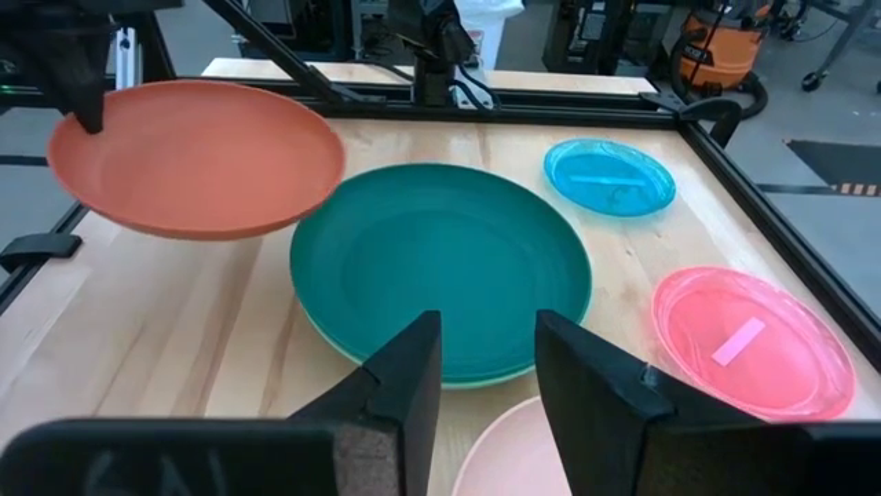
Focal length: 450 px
**How much more forward travel do the fingers need to be level with the dark green plate at <441, 269>?
A) 108.5cm B) 53.8cm C) 26.7cm**
C

**To grab the dark green plate at <441, 269>, do I steer left or right?
A) left B) right**
A

